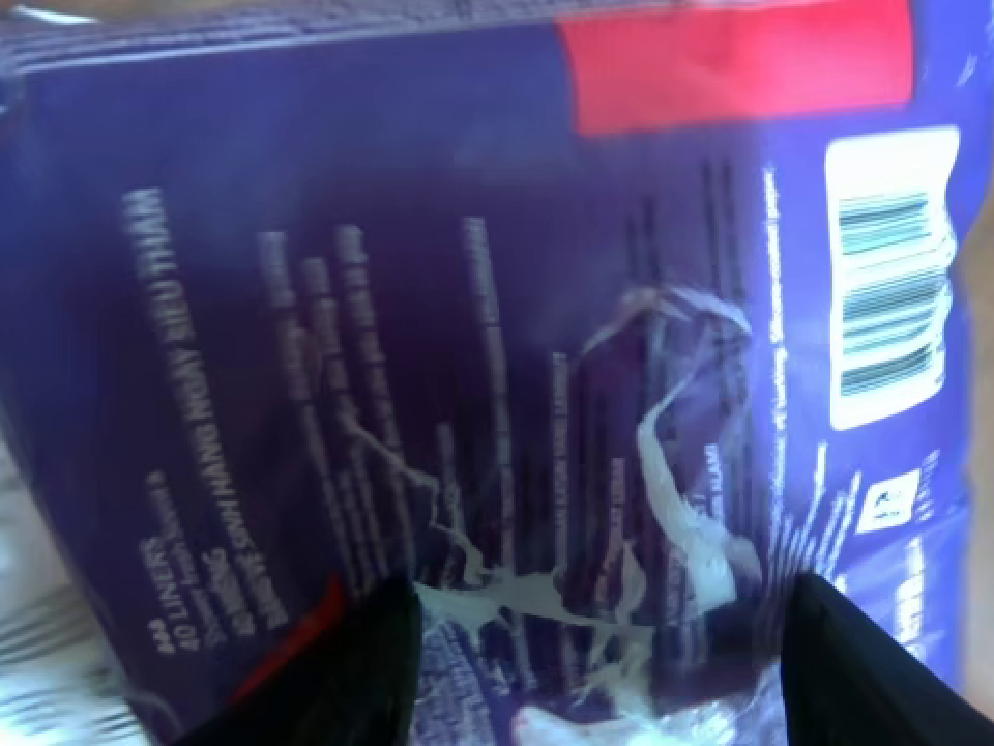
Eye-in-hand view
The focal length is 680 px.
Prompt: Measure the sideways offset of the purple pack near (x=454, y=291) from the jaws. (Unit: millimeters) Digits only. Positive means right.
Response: -15

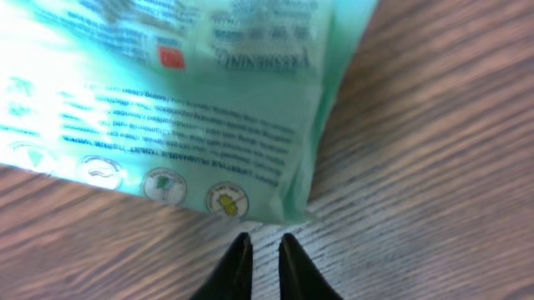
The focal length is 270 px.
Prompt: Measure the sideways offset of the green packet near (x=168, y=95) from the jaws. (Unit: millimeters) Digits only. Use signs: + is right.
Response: -30

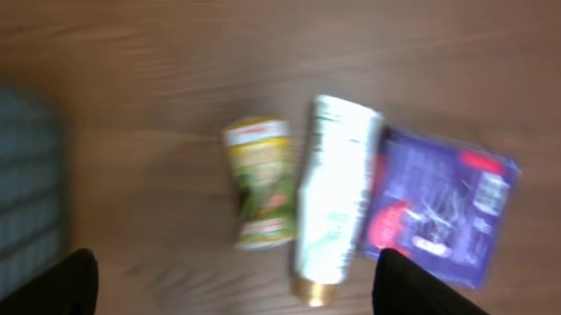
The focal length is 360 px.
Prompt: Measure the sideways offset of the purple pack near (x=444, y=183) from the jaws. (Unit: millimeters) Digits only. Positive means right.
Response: +204

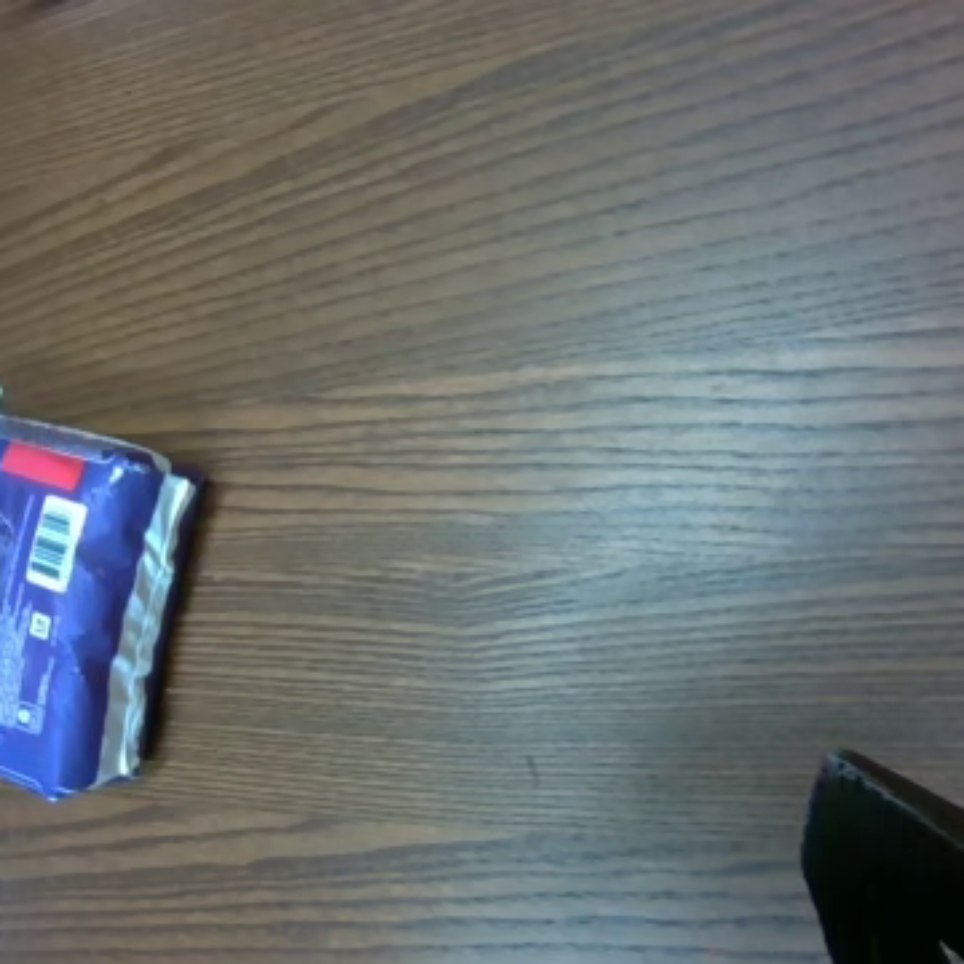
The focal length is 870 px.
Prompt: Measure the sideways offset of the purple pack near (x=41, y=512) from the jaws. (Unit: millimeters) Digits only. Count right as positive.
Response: -126

